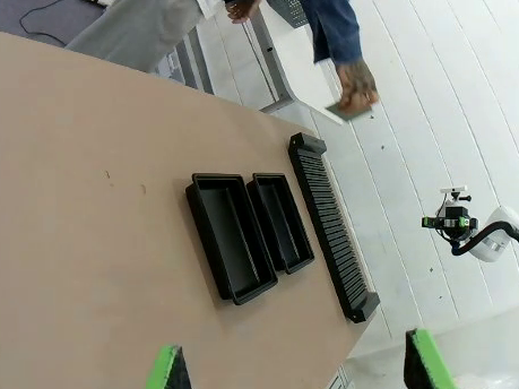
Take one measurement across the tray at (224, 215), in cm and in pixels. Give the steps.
True size ≈ 18.9 cm
Opposite edges: (209, 175), (252, 297)
Apparent size = √((252 - 209)² + (297 - 175)²) = 129 px
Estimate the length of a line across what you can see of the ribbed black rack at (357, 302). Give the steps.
True size ≈ 47.9 cm
Opposite edges: (301, 134), (366, 319)
Apparent size = √((366 - 301)² + (319 - 134)²) = 196 px
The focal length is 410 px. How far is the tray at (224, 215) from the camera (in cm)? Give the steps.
Depth = focal length × true size / apparent size = 410 × 18.9 / 129 = 60.1 cm
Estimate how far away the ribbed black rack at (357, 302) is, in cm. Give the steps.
Depth = focal length × true size / apparent size = 410 × 47.9 / 196 = 100.2 cm
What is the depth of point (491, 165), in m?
1.921
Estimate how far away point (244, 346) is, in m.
0.561
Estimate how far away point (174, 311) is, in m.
0.460
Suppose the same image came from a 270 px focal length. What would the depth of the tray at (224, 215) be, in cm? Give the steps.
Depth = focal length × true size / apparent size = 270 × 18.9 / 129 = 39.6 cm
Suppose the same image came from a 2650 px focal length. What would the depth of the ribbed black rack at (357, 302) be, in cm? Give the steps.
Depth = focal length × true size / apparent size = 2650 × 47.9 / 196 = 647.6 cm
